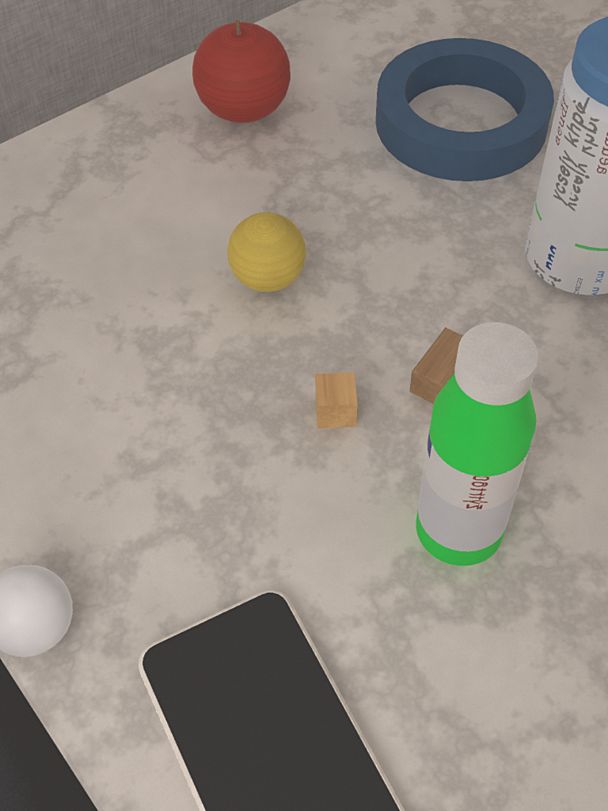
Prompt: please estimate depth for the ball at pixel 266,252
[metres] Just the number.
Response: 0.558

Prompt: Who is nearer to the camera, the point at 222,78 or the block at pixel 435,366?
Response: block at pixel 435,366

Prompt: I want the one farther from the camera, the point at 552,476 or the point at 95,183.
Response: point at 95,183

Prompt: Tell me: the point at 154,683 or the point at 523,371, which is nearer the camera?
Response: point at 523,371

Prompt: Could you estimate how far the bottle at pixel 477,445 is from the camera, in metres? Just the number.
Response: 0.410

